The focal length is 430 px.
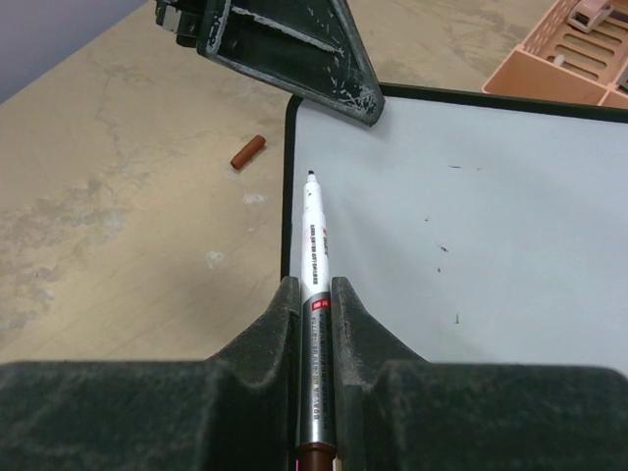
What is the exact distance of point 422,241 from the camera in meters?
0.233

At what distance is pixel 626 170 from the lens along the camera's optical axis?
19.5cm

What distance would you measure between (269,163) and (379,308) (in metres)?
0.222

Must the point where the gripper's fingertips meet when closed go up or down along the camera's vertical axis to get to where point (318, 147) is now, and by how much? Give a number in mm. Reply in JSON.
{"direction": "up", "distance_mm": 63}

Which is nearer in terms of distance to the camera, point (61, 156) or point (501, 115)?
point (501, 115)

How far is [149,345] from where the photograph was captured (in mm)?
346

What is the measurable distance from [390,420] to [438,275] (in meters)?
0.218

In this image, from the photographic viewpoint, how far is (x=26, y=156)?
0.450m

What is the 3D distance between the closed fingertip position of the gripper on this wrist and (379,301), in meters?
0.116

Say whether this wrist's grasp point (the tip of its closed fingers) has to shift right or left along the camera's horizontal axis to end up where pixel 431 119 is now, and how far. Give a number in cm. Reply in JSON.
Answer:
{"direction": "right", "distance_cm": 5.5}

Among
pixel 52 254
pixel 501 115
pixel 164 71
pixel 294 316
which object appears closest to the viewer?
pixel 294 316

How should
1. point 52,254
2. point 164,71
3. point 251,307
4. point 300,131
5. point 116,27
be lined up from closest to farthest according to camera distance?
point 300,131 < point 251,307 < point 52,254 < point 164,71 < point 116,27

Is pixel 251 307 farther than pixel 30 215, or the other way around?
pixel 30 215

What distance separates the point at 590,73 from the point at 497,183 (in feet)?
1.178

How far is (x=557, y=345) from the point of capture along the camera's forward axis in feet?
0.795

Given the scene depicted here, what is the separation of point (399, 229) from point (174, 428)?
0.210 metres

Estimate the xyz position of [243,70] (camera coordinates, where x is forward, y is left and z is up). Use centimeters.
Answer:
(19.4, 3.2, 7.5)

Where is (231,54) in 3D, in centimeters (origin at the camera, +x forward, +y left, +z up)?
(19.4, 3.7, 8.2)

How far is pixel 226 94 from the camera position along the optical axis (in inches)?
18.83

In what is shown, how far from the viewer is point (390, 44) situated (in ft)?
1.654

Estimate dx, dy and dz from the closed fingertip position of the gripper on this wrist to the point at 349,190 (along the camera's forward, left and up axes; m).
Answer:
(0.080, -0.018, 0.042)

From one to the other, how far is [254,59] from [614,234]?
19.5 centimetres

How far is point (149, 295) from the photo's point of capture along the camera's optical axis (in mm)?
368

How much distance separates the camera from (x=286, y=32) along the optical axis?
18.9cm

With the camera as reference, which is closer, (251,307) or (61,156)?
(251,307)

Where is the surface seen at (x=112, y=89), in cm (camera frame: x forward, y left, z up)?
(49.1, 23.1, 16.7)

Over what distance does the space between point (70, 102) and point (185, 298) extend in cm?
29.0
